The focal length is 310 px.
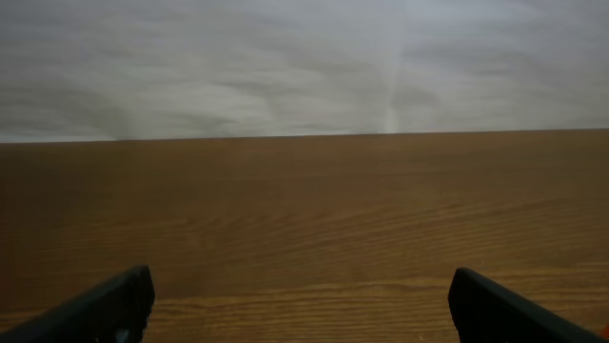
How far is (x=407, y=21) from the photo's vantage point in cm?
55.7

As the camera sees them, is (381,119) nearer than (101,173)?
No

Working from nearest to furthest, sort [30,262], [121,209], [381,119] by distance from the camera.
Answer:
[30,262] < [121,209] < [381,119]

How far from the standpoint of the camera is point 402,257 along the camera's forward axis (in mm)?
347

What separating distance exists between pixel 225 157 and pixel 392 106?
353mm

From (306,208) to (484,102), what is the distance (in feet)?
1.61

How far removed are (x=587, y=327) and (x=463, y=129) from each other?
0.48 meters

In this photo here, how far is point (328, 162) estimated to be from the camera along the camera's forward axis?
0.54 meters

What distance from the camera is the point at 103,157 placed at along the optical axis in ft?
1.78

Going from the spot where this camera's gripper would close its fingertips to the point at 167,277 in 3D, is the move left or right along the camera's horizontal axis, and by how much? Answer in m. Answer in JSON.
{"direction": "left", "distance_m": 0.133}

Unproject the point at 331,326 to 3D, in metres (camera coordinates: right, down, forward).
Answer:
(0.030, 0.136, 0.272)

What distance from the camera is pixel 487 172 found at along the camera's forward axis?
1.713ft

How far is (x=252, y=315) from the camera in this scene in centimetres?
27.9

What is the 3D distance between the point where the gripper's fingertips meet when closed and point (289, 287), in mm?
227

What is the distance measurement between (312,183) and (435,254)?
8.00 inches

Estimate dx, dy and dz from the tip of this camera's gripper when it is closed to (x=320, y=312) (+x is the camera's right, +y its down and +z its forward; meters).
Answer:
(0.020, 0.094, 0.187)

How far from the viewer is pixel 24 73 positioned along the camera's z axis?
1.743ft

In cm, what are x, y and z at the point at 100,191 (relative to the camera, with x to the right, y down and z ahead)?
(-29.0, 2.8, 45.1)

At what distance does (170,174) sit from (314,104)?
0.990ft

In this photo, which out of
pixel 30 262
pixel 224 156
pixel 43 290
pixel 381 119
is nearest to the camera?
pixel 43 290

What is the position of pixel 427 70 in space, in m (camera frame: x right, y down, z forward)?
(0.256, -0.201, 0.606)

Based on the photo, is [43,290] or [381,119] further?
[381,119]

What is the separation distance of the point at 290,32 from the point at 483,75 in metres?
0.40

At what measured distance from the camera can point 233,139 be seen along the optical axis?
24.57 inches

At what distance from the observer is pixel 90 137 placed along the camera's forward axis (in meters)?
0.60

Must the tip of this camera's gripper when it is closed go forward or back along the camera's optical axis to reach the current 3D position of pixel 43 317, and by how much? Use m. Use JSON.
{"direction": "back", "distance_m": 0.030}
